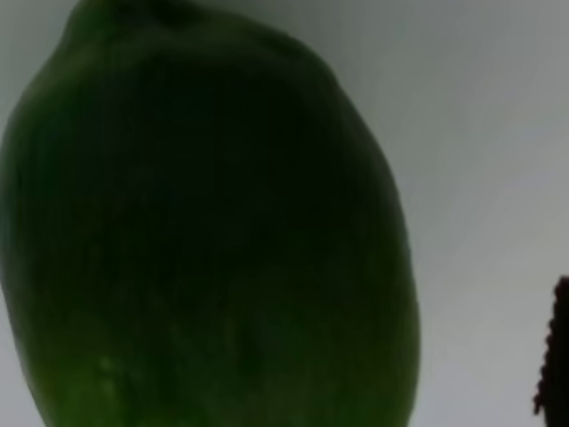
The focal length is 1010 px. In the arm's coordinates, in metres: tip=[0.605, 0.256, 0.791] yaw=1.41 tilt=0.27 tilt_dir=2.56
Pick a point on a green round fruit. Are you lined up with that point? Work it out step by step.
Green round fruit: at (207, 231)
Where the gripper would land: (217, 314)
Error right in the image ≈ -0.003 m
Error up in the image ≈ 0.015 m
Image right, in the arm's axes = (cos(yaw), sin(yaw)) = (cos(1.41), sin(1.41)) = (0.160, 0.987)
Image up, in the arm's axes = (-sin(yaw), cos(yaw)) = (-0.987, 0.160)
Move = error right × image right + error up × image up = -0.003 × (0.160, 0.987) + 0.015 × (-0.987, 0.160) = (-0.015, -0.001) m
Target = tip + move = (0.605, 0.256) + (-0.015, -0.001) = (0.590, 0.255) m
Length of the move = √((-0.015)² + (-0.001)²) = 0.015 m
Lined up (within 0.02 m)? 0.015 < 0.02, so yes
